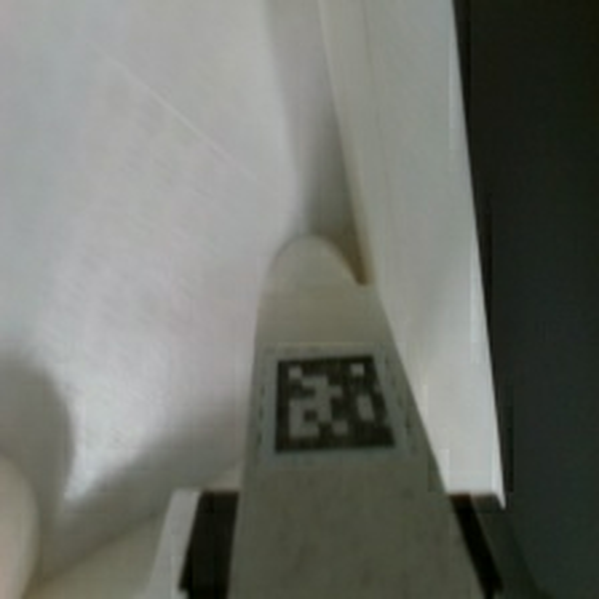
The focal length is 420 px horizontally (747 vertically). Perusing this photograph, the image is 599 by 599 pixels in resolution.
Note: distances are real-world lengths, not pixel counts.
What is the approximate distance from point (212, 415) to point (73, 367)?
0.044 m

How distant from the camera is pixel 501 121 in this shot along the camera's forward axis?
0.134 meters

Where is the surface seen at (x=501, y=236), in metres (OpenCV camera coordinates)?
(0.066, -0.011, 0.141)

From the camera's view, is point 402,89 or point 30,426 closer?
point 402,89

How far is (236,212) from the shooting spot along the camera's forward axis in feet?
0.424

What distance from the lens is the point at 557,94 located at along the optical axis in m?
0.134

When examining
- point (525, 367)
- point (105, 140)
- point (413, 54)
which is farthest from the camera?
point (525, 367)

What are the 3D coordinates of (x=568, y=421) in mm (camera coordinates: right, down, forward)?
(98, 26, 158)

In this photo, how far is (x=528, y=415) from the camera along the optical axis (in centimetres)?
15.5

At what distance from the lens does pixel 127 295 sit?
0.431 feet

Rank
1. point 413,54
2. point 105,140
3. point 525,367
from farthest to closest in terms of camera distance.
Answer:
point 525,367, point 105,140, point 413,54

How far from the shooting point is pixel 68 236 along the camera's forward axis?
0.126 meters

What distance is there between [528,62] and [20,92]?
15.0 centimetres

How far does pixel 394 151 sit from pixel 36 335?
0.112 meters

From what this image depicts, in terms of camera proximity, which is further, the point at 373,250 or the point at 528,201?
the point at 528,201

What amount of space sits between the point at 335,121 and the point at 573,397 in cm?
10.7

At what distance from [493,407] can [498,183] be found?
0.141 feet

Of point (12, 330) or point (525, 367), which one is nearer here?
point (12, 330)

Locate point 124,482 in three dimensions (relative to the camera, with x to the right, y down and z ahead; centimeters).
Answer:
(-6.1, 3.6, 14.3)

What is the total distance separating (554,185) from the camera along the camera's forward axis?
0.140m

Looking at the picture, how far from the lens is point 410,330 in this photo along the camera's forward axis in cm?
11.4

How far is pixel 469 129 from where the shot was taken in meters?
0.134

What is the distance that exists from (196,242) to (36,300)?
5.0cm
